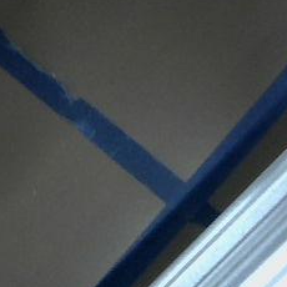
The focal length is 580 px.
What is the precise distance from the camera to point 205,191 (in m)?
0.20

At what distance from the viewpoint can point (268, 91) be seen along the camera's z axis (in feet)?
0.64

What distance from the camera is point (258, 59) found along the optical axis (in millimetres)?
193

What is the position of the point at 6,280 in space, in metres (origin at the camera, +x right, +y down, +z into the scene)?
(-0.049, 0.049, 0.210)

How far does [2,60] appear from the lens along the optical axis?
196 mm

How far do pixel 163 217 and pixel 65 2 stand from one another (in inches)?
3.17

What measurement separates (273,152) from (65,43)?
0.264 feet

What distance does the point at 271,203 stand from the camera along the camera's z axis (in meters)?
0.20

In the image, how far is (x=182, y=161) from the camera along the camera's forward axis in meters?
0.20

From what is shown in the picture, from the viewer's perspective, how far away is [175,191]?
202 millimetres

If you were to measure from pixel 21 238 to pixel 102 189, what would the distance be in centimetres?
3.4

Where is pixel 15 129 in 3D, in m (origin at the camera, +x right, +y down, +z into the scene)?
(-0.043, -0.005, 0.200)

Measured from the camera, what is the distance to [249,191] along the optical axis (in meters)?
0.19

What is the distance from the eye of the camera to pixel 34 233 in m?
0.21

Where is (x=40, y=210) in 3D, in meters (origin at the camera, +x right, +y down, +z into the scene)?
(-0.036, 0.023, 0.205)

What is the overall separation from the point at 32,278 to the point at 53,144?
0.05 metres

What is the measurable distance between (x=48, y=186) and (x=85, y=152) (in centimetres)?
1.8
